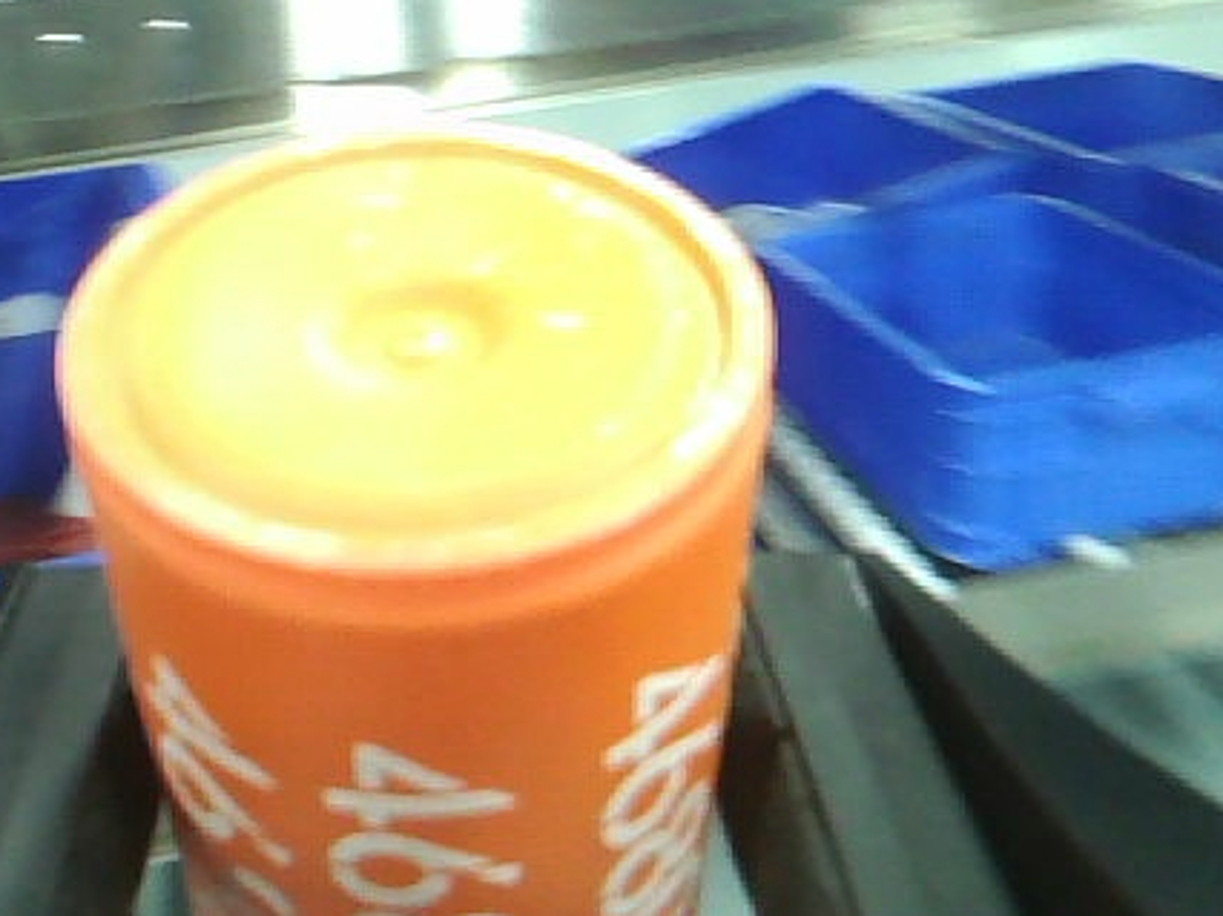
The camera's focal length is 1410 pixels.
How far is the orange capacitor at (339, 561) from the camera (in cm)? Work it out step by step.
True span ≈ 3.9 cm
Endpoints: (107, 561), (747, 561)
Span in the image = 747 − 107 = 640 px
Distance = focal length × true span ÷ span in the image = 1410 × 3.9 ÷ 640 = 8.6 cm
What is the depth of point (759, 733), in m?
0.09
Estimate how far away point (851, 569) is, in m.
0.10
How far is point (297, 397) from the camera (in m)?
0.08
